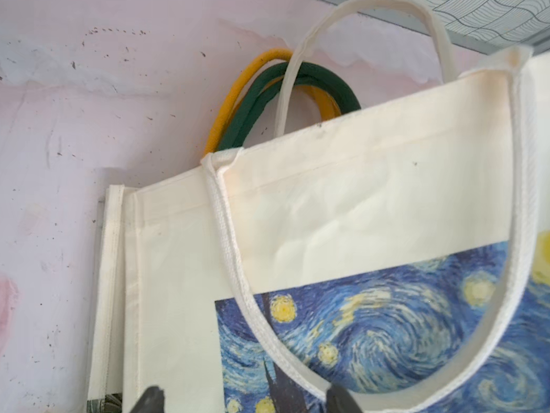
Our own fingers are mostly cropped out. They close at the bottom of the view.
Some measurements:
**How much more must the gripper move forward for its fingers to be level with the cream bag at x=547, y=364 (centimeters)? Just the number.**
6.1

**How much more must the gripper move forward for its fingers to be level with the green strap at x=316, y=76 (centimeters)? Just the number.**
32.7

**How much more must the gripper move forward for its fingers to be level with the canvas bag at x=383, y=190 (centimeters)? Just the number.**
12.3

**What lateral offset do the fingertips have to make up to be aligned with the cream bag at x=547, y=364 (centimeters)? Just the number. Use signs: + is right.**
15.0

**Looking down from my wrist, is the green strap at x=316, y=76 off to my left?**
no

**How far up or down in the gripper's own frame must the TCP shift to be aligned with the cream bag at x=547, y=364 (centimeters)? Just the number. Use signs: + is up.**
-5.7

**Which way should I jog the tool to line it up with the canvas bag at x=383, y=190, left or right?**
right

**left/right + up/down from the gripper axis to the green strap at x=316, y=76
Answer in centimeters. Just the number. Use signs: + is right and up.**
(7.6, 3.4)

